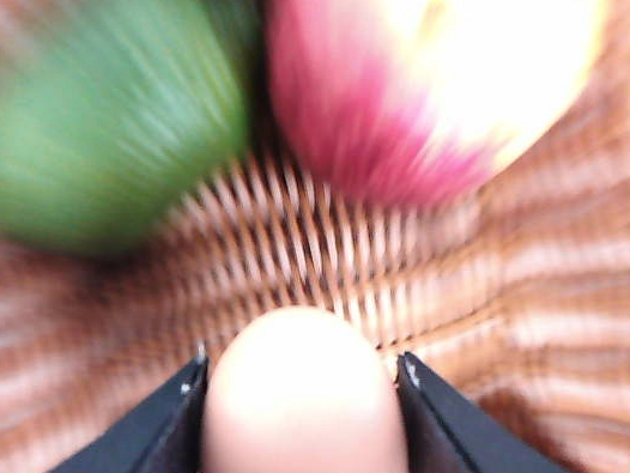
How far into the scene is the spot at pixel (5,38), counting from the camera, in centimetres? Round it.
16 cm
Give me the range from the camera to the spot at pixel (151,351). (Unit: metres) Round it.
0.18 m
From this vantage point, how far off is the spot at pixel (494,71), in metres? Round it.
0.11 m
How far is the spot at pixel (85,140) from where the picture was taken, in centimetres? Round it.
12 cm
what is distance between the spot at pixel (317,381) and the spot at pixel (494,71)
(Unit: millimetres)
73 mm
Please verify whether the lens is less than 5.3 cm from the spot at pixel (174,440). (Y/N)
N
